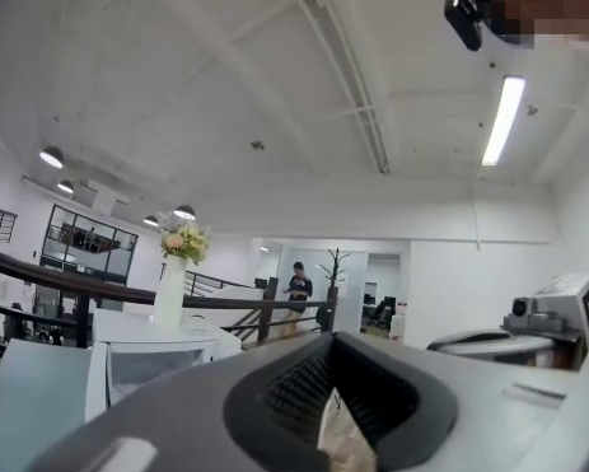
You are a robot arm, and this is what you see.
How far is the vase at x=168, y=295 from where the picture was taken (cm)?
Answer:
Somewhere near 56.8cm.
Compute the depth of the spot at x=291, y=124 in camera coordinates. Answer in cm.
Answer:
Depth: 276.1cm.
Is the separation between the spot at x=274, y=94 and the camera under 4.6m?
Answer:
yes
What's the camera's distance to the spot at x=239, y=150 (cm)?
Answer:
Close to 364.1cm.
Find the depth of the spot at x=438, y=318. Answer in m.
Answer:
Looks like 2.186m.
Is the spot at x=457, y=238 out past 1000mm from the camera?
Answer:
yes
